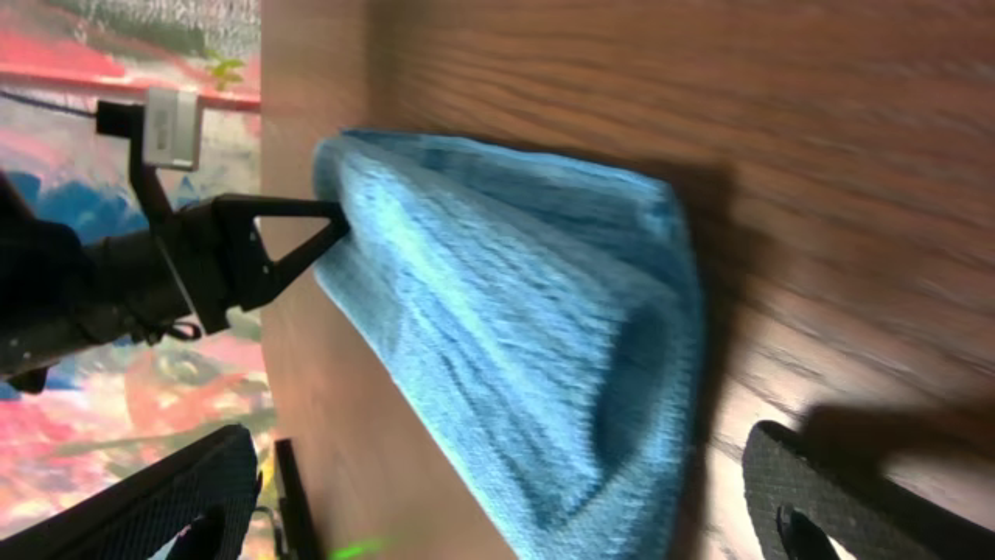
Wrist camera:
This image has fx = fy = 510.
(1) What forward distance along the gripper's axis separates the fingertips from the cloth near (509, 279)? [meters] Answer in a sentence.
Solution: The remaining forward travel before the fingers are even with the cloth near (509, 279) is 0.047 m.
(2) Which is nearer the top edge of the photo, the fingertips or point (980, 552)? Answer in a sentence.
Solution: The fingertips are closer to the top edge than point (980, 552).
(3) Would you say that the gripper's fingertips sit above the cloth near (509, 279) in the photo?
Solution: No.
